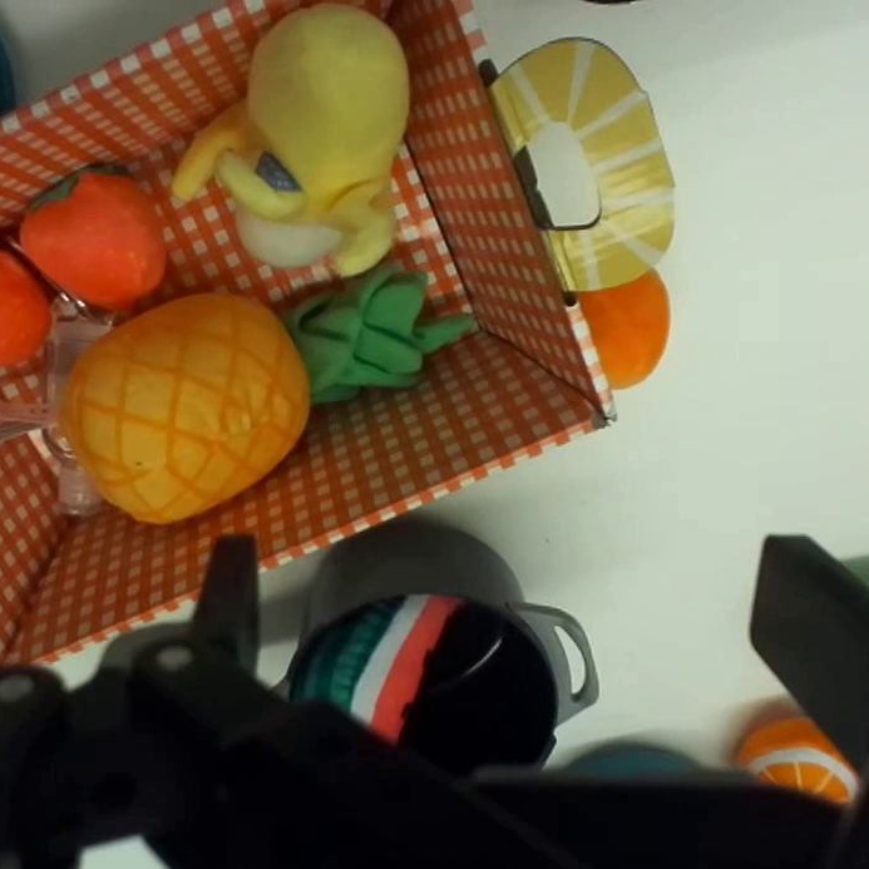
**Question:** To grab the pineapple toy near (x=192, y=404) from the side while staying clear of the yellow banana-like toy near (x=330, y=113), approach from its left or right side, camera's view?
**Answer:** left

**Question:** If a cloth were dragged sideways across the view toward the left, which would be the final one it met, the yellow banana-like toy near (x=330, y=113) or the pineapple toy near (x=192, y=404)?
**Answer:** the pineapple toy

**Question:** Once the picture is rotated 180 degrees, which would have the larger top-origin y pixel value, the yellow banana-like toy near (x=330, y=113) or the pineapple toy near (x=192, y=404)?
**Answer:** the yellow banana-like toy

